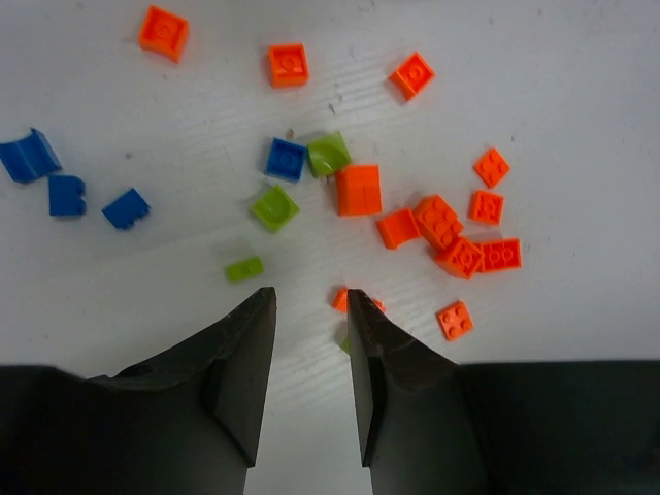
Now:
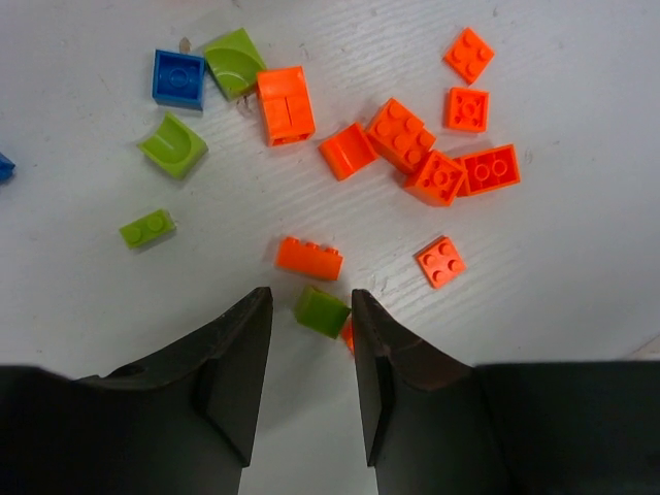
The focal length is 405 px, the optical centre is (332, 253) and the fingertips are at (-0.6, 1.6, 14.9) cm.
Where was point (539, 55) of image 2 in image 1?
[542, 173]
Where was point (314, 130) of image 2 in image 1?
[380, 212]
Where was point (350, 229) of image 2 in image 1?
[390, 286]
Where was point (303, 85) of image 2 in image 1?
[377, 178]
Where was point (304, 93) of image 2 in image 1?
[377, 184]
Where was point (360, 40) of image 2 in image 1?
[416, 147]
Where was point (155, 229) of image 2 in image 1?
[253, 271]
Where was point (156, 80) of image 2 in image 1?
[271, 160]
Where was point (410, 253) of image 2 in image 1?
[433, 311]
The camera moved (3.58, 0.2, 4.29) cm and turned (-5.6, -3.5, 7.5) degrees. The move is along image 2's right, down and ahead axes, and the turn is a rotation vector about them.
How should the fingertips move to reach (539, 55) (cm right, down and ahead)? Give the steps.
Match in image 1: (542, 173)
Lens distortion: small
Without the rotation = (542, 173) rotated by (5.6, 3.5, -7.5) degrees = (565, 97)
Parallax in y = 97 - 55 = 42 px
Pixels from centre = 97 - 253 = -156 px
Depth = (focal length * move down - pixels from centre * move ahead) / parallax = (405 * 0.2 - (-156) * 4.29) / 42 = (81 - (-669.24)) / 42 = 750.24 / 42 = 17.9 cm
Right of the camera ~ 9.3 cm
Down from the camera ~ -8.9 cm
Offset = (right, down, depth) - fingertips = (9.3, -8.9, 17.9) - (-0.6, 1.6, 14.9) = (9.9, -10.5, 3.0) cm
If I closed now, would that point be between the fingertips? no
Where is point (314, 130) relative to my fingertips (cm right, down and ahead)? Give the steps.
Match in image 1: (380, 212)
Lens distortion: small
Without the rotation = (380, 212) rotated by (5.6, 3.5, -7.5) degrees = (398, 163)
Parallax in x = 398 - 314 = 84 px
Pixels from centre = 398 - 332 = 66 px
Depth = (focal length * move right - pixels from centre * move ahead) / parallax = (405 * 3.58 - 66 * 4.29) / 84 = (1449.9 - 283.14) / 84 = 1166.76 / 84 = 13.9 cm
Right of the camera = (x - centre x) * depth / focal length = (314 - 332) * 13.9 / 405 = -0.6 cm
Down from the camera = (y - centre y) * depth / focal length = (130 - 253) * 13.9 / 405 = -4.2 cm
Offset = (right, down, depth) - fingertips = (-0.6, -4.2, 13.9) - (-0.6, 1.6, 14.9) = (0.0, -5.8, -1.0) cm
If I closed now, would that point be between the fingertips? no
